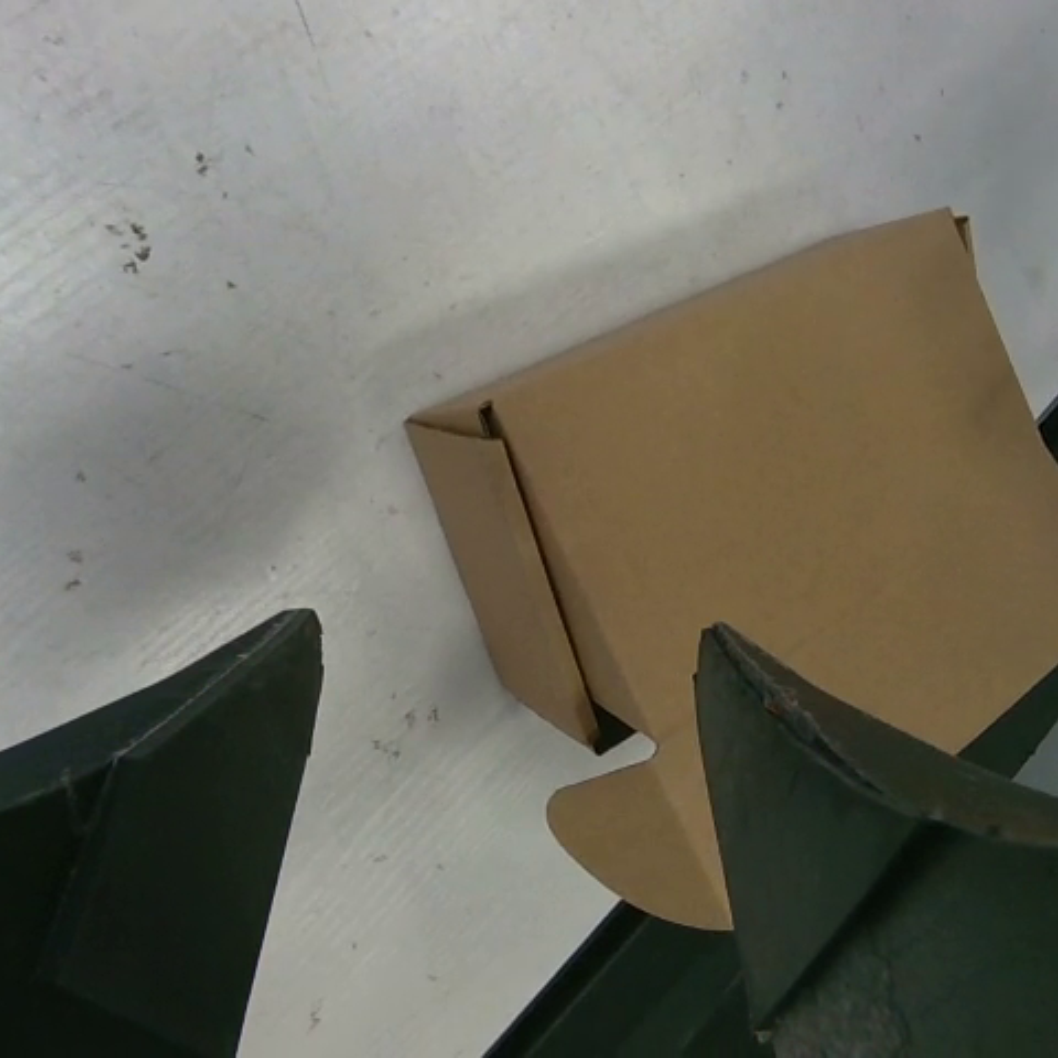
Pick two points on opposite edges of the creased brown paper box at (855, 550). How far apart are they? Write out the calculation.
Real size ≈ 18.6 cm
Edges: (517, 694), (1054, 466)
Apparent size = √((1054 - 517)² + (694 - 466)²) = 583 px
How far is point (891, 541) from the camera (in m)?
0.244
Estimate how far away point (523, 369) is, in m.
0.259
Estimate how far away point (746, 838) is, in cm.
11.2
